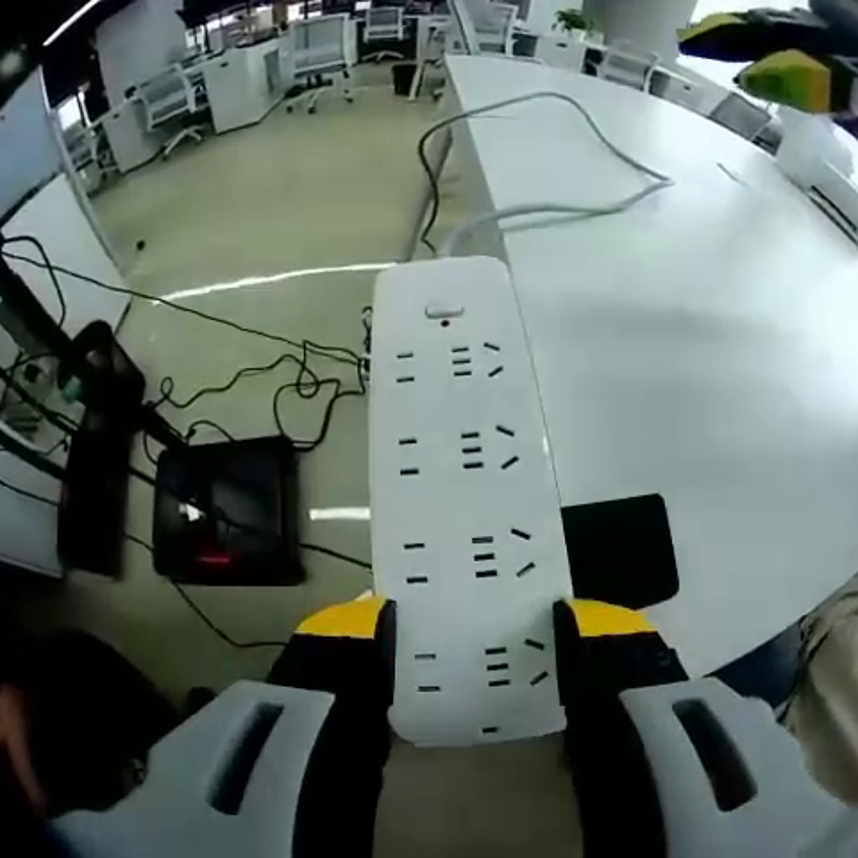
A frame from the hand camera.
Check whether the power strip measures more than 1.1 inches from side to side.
Yes
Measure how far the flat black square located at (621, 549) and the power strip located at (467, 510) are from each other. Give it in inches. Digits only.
2.8
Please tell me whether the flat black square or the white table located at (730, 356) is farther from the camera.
white table
